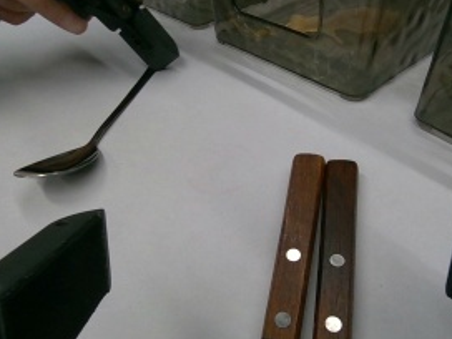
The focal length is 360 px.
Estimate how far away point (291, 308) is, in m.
0.132
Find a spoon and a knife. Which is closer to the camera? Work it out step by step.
Spoon: at (68, 162), depth ≈ 20.4 cm
Knife: at (291, 314), depth ≈ 13.0 cm
Depths: 13.0 < 20.4
Closer: knife
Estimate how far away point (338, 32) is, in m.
0.208
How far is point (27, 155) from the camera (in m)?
0.226
